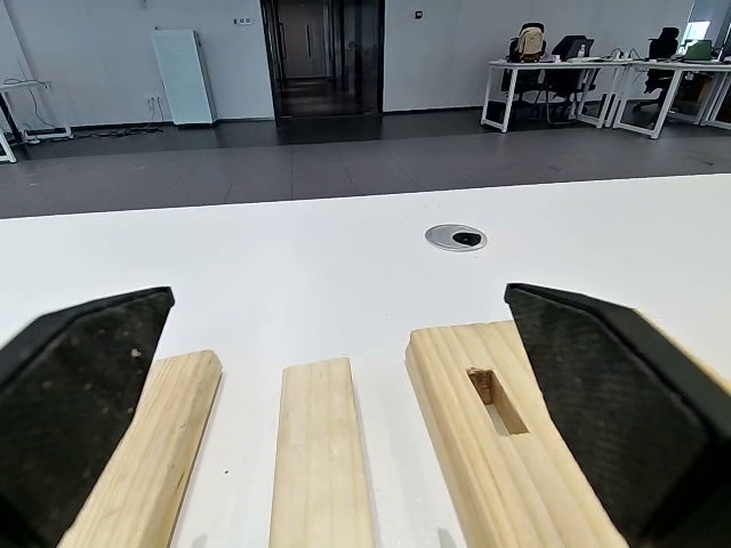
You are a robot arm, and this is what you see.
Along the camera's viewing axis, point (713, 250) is 34.8 cm out.
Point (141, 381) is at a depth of 8.4 cm.
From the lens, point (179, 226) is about 42.1 cm away.
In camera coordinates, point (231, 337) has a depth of 24.7 cm.
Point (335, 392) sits 18.1 cm from the camera.
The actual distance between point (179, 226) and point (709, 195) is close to 71.4 cm.
